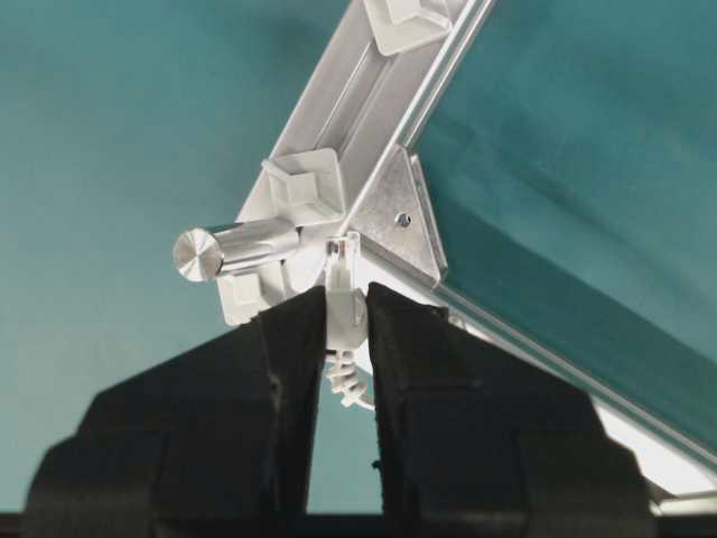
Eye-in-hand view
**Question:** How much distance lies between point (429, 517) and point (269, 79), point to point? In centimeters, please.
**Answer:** I'd say 19.4cm.

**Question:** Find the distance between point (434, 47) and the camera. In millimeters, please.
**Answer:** Around 188mm.

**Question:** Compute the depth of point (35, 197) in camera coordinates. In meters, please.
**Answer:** Estimated at 0.266m.

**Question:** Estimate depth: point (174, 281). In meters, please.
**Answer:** 0.254m or so.

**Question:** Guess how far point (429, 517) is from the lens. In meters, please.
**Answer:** Around 0.068m.

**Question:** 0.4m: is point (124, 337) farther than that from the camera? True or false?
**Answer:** False.

